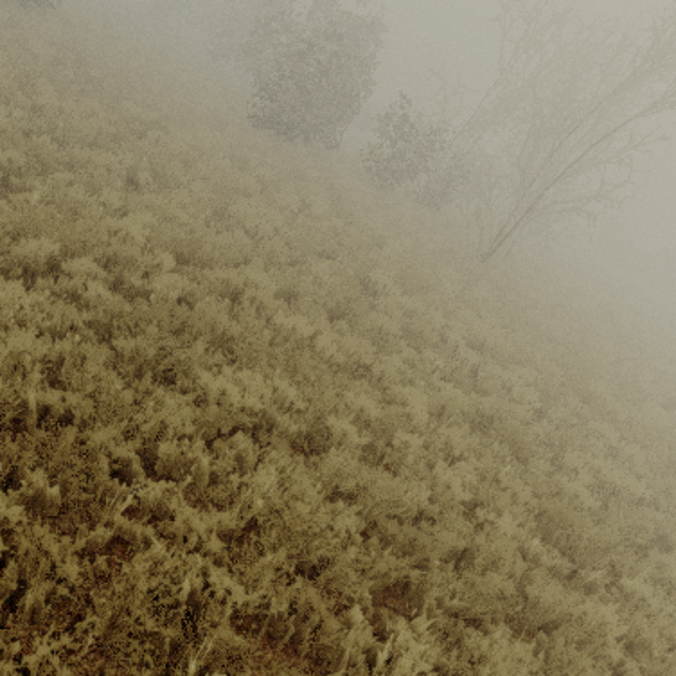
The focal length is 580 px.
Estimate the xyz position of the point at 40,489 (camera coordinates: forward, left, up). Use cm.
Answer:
(425, 225, -113)

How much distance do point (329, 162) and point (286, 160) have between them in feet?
18.2

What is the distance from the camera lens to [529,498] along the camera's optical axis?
7.25 meters

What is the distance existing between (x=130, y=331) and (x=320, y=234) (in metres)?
6.95

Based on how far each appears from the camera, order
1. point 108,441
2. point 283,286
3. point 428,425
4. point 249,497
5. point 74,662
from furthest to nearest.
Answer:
point 283,286, point 428,425, point 249,497, point 108,441, point 74,662

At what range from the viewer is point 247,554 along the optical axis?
15.4 feet

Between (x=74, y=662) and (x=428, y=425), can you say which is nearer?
(x=74, y=662)

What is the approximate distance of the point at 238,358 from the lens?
7.27 m

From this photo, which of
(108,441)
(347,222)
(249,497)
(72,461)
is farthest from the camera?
(347,222)

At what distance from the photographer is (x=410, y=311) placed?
41.8 feet

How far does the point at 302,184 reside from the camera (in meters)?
17.5

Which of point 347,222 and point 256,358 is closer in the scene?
point 256,358

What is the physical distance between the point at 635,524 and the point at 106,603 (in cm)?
739

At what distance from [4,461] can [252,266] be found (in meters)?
6.42

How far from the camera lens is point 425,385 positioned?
8969 millimetres

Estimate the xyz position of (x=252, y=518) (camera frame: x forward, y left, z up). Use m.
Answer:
(5.43, 0.82, -1.68)

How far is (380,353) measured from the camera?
9.67m

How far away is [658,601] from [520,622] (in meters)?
1.73

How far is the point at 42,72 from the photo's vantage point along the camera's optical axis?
14.6 metres

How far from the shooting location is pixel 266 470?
5.74m

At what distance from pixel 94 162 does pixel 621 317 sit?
21.5 meters

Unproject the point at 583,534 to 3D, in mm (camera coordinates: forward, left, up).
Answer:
(7182, -2917, -2341)

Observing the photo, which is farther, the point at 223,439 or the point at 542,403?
the point at 542,403
